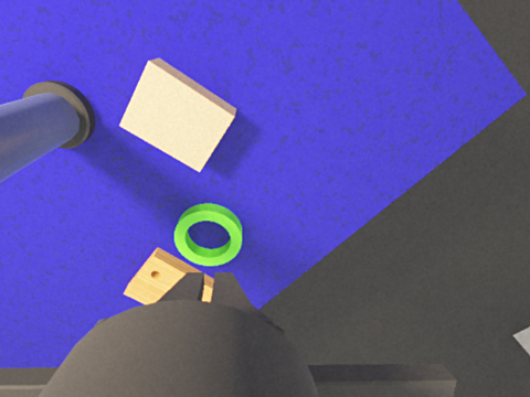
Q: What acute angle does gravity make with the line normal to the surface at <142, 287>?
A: 0°.
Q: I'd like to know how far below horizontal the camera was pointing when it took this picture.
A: 61°.
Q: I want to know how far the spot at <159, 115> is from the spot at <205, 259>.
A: 25.4 cm.
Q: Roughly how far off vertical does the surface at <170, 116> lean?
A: 90°.
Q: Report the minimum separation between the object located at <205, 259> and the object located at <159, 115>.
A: 7.6 cm.
